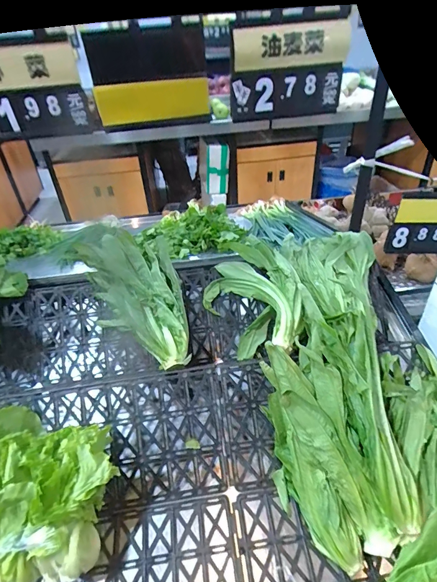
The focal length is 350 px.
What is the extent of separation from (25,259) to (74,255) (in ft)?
1.702

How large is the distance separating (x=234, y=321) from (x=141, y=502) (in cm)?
37.0

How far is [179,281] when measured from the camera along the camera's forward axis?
0.732 metres

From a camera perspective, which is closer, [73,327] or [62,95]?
[62,95]

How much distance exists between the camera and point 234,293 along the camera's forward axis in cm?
73.2

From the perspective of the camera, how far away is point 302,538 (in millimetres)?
520

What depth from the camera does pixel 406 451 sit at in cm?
53.6

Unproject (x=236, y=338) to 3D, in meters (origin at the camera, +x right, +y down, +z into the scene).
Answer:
(0.037, 0.100, 0.735)

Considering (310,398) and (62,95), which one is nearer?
(310,398)

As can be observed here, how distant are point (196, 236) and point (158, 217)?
493 millimetres

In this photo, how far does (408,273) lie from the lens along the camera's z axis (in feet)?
3.592

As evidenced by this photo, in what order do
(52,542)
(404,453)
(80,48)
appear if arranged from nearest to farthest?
1. (52,542)
2. (404,453)
3. (80,48)

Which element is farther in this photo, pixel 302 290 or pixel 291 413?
pixel 302 290

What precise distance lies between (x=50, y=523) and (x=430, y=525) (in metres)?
0.429

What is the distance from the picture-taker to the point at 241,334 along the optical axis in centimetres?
73.1

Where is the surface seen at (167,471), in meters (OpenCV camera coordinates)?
(-0.085, 0.300, 0.580)

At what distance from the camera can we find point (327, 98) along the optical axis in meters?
0.696

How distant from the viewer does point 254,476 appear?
0.574m

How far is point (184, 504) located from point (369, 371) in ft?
1.187

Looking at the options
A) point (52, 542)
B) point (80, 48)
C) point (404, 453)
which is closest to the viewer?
point (52, 542)

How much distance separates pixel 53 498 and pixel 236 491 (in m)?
0.273

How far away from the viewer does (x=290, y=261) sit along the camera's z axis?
72.9cm

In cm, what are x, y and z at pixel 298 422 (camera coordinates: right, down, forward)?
(12.4, 20.4, 54.0)
